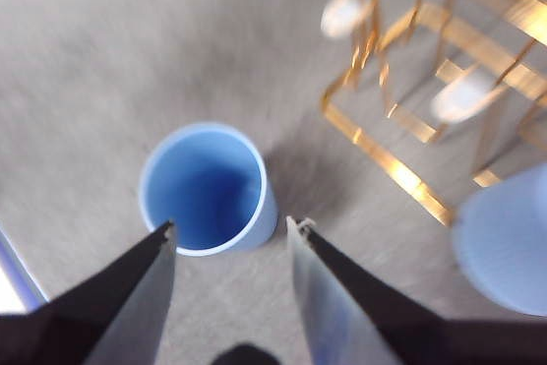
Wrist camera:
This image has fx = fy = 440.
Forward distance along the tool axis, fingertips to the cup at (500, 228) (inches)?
3.4 inches.
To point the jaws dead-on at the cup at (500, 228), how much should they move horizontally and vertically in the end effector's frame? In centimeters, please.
Right 13.7 centimeters; down 5.3 centimeters.
